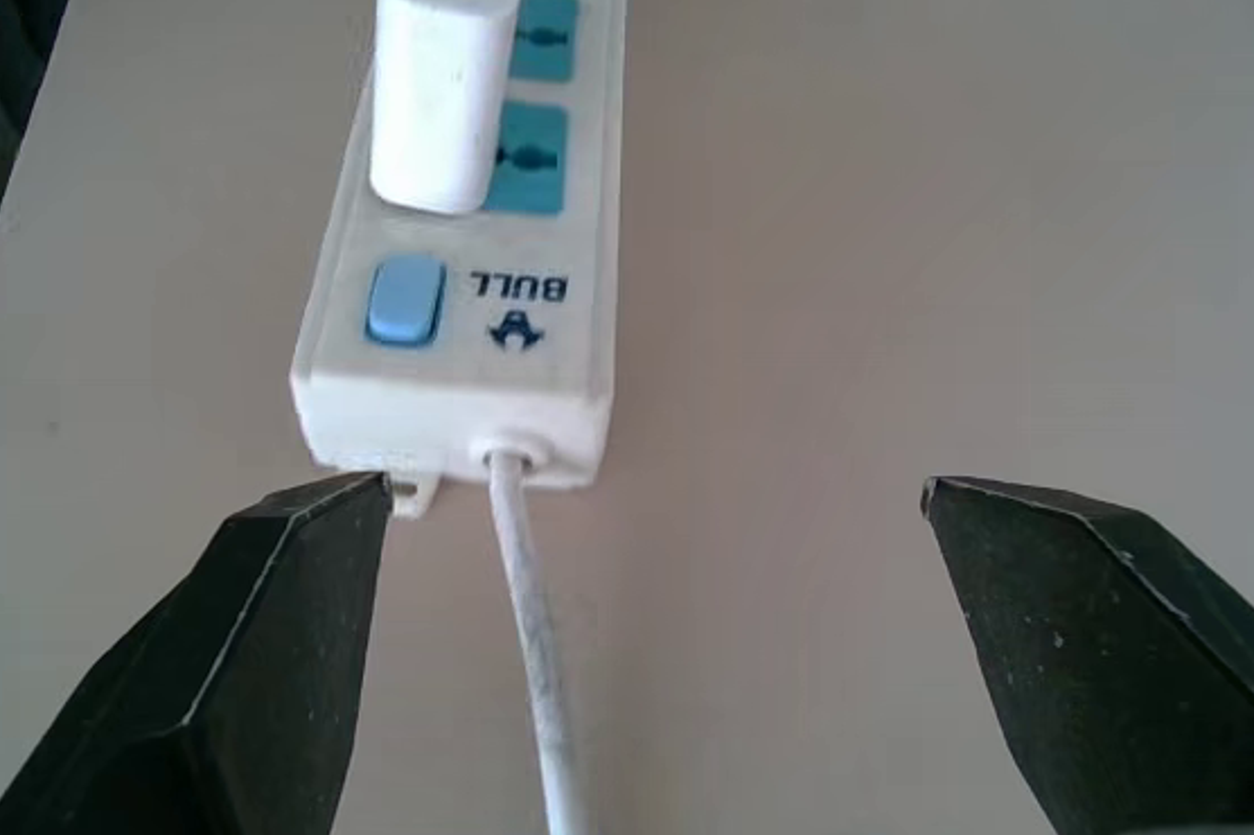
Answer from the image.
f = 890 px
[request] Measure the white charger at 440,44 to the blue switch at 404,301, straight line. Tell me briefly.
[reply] About 0.044 m apart.
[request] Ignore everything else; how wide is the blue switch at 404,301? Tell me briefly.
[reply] About 0.013 m.
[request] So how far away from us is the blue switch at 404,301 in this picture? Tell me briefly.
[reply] Maybe 0.162 m.
